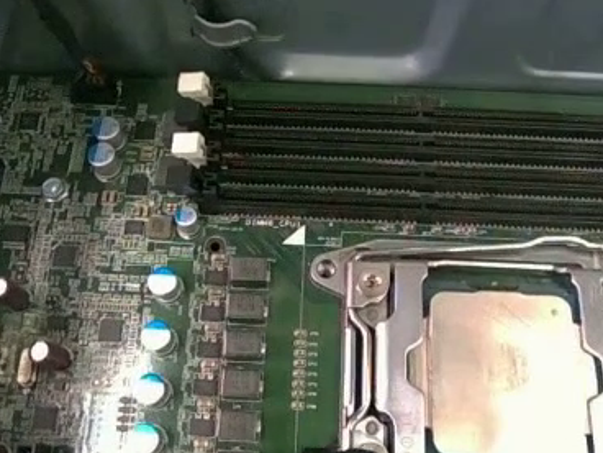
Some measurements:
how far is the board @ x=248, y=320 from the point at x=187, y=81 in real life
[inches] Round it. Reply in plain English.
It comes to 3 inches.
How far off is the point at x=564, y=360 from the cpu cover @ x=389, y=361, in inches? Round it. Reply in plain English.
roughly 2 inches
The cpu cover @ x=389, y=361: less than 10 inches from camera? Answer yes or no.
Yes.
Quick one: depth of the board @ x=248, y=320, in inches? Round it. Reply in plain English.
Maybe 7 inches.
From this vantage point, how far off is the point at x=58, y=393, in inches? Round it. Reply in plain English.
Looks like 7 inches.
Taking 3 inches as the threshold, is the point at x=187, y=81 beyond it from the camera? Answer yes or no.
Yes.
